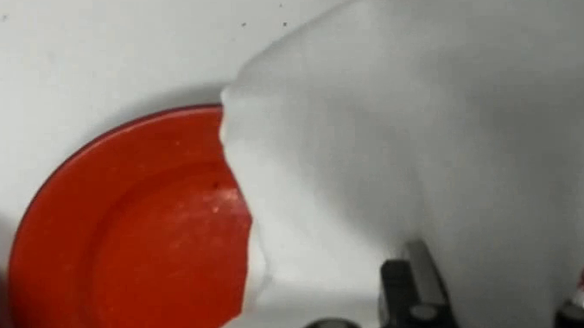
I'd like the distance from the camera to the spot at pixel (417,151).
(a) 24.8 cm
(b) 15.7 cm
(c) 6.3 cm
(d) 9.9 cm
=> (b)
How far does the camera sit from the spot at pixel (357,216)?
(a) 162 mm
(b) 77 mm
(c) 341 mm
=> (a)
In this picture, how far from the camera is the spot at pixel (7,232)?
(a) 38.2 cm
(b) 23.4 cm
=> (a)
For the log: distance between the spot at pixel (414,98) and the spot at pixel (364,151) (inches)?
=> 0.7 in
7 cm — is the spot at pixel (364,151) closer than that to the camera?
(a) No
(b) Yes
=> (a)
